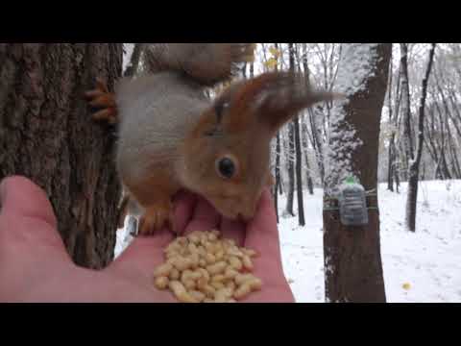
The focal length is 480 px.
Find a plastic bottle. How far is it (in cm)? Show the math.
Location: (352, 204)
Endpoints: (350, 178), (355, 225)
Size in pixels = sqrt((355 - 350)^2 + (225 - 178)^2) = 47 px
True size ≈ 29.7 cm
Distance = focal length * true size / size in pixels = 480 * 29.7 / 47 = 303.3 cm
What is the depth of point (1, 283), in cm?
164.3
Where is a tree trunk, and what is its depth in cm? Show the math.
Location: (362, 164)
Endpoints: (349, 301), (362, 43)
Size in pixels = sqrt((362 - 349)^2 + (301 - 43)^2) = 258 px
True size ≈ 167.4 cm
Distance = focal length * true size / size in pixels = 480 * 167.4 / 258 = 311.4 cm
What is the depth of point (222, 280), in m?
1.967
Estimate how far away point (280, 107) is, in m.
2.121
